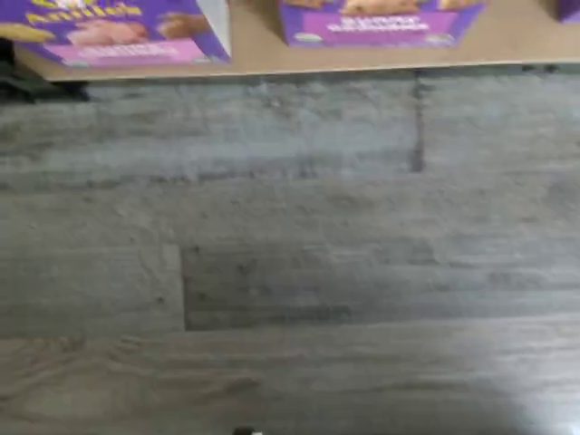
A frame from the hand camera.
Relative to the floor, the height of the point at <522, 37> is 0.070 metres.
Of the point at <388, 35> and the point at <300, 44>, the point at <300, 44> is lower.
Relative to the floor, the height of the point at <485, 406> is 0.000 metres.
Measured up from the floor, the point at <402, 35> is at 0.102 metres.
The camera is 0.533 metres above the floor.
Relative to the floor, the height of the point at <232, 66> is 0.071 metres.
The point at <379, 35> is 0.103 metres above the floor.
